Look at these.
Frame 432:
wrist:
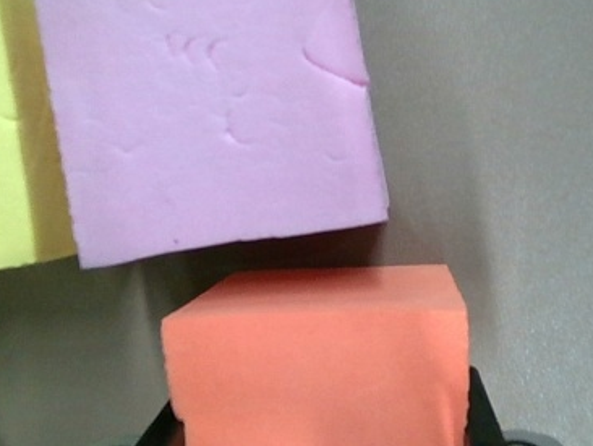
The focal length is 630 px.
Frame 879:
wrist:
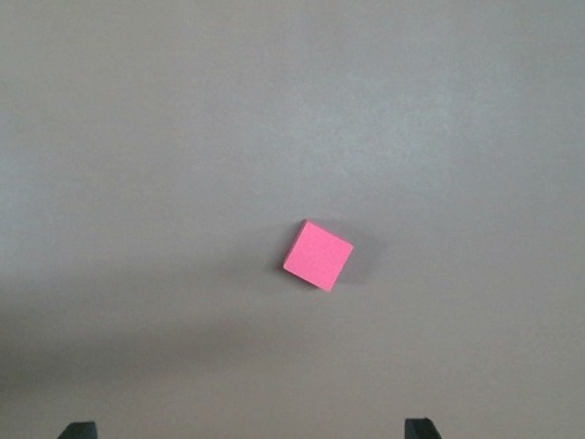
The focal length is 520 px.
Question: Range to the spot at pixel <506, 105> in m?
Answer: 0.637 m

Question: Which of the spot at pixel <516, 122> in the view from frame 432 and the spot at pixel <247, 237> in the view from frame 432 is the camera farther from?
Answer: the spot at pixel <516, 122> in the view from frame 432

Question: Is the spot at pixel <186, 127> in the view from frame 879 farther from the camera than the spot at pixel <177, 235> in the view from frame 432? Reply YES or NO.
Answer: YES

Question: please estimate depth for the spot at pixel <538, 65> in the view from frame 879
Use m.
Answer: 0.635 m

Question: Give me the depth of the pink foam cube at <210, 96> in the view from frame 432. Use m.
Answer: 0.128 m

